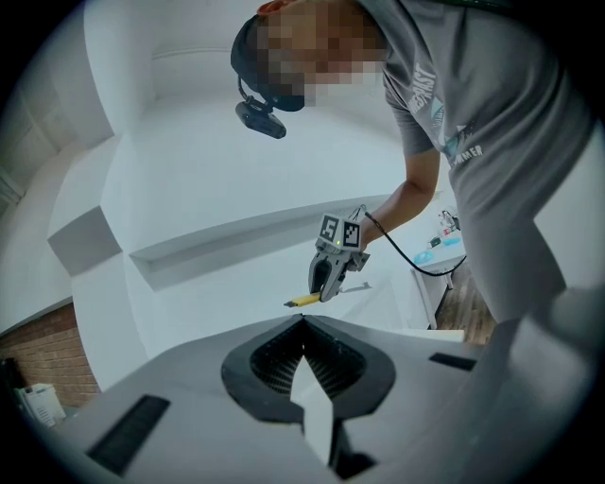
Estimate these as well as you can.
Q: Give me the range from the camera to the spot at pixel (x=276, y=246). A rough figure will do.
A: 0.76m
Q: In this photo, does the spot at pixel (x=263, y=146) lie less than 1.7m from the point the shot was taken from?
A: Yes
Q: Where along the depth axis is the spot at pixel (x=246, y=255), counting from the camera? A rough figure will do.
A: 0.68m
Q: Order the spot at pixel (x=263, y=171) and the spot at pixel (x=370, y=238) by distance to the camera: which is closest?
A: The spot at pixel (x=370, y=238)
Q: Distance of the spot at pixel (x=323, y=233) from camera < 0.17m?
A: No
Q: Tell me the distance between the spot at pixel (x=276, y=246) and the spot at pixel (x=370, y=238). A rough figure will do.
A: 0.52m
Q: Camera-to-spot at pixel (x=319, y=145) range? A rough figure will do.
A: 0.98m
